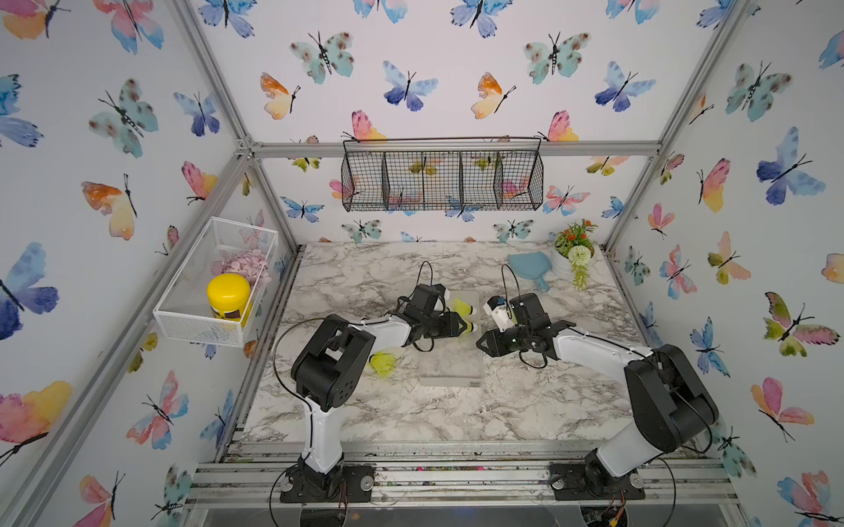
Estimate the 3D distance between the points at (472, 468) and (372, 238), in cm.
82.6
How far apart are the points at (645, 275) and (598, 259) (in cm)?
16.8
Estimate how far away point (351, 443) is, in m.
0.82
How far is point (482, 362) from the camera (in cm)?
94.3
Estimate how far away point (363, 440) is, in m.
0.82
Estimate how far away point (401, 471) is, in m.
0.78
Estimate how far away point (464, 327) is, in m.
0.93
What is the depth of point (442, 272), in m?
1.17
